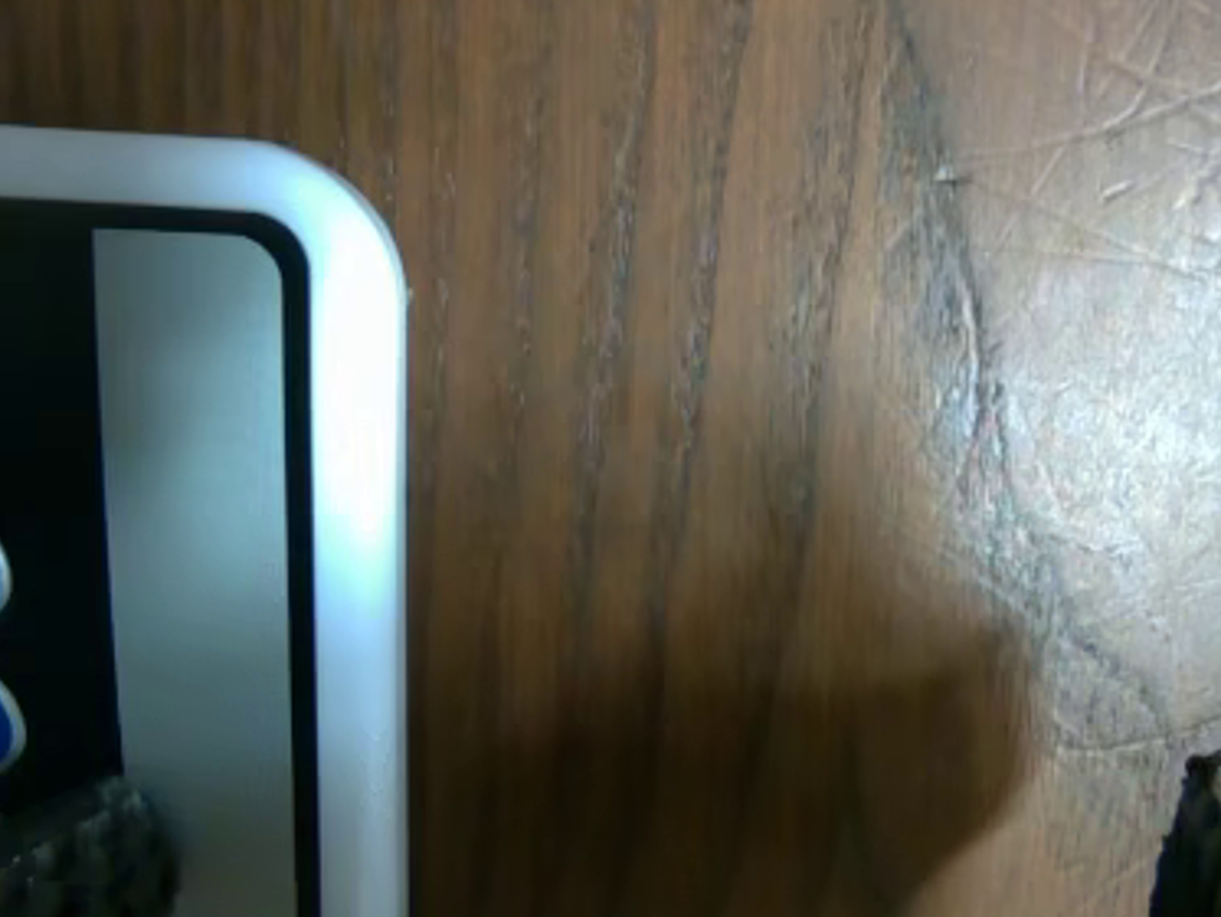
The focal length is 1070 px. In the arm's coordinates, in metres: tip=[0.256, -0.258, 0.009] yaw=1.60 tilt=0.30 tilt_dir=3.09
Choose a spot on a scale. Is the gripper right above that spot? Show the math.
Scale: at (14, 348)
Where the gripper would land: (659, 766)
Offset right in the picture ≈ -0.052 m
Offset up in the picture ≈ 0.045 m
Picture right, in the arm's axes = (cos(yaw), sin(yaw)) = (cos(1.60), sin(1.60)) = (-0.029, 1.000)
Picture up, in the arm's axes = (-sin(yaw), cos(yaw)) = (-1.000, -0.029)
Move = offset right × picture right + offset up × picture up = -0.052 × (-0.029, 1.000) + 0.045 × (-1.000, -0.029) = (-0.043, -0.053) m
Goal = tip + move = (0.256, -0.258) + (-0.043, -0.053) = (0.213, -0.311) m
Length of the move = √((-0.043)² + (-0.053)²) = 0.068 m
Lined up (within 0.02 m)? 0.068 ≥ 0.02, so no
